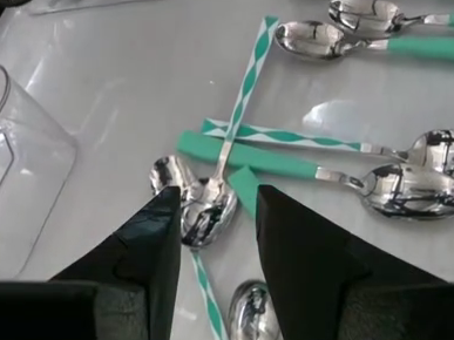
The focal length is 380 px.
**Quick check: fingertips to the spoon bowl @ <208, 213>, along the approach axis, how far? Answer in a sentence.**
I'd say 14.2 centimetres.

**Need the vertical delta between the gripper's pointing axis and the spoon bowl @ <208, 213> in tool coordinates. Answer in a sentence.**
I'd say 8.8 centimetres down.

